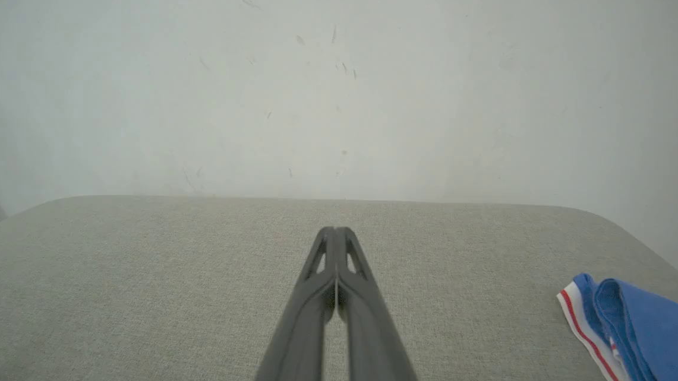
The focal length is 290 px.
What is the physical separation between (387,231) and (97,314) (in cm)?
32.7

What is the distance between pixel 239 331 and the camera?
0.835 feet

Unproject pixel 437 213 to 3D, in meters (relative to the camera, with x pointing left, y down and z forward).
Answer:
(-0.144, 0.035, 0.428)

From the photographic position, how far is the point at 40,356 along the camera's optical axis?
0.24 meters

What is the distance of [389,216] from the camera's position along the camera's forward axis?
425 millimetres

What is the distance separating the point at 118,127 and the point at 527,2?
0.84 meters

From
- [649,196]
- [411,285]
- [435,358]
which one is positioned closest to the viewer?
[435,358]

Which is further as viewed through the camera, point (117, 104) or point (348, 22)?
point (117, 104)

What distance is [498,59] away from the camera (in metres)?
0.49

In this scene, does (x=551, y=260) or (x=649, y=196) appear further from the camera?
(x=649, y=196)

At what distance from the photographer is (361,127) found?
1.905 ft

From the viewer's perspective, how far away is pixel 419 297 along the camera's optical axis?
28.0cm

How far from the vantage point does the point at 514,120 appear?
53.0 cm

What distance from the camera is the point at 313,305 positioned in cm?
7.2

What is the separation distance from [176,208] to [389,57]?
0.45 m

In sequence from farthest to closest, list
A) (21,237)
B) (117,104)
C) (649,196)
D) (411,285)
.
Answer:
(117,104)
(649,196)
(21,237)
(411,285)

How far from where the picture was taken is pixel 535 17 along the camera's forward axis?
45.5cm

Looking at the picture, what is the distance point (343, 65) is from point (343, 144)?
14.9cm

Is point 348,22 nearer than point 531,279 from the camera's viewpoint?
No

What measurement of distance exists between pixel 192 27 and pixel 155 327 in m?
0.52

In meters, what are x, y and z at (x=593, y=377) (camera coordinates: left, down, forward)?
(-0.192, 0.140, 0.207)

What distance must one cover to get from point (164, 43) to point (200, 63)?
0.08 meters

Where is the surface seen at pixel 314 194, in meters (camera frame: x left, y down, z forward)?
(0.058, 0.011, 0.670)
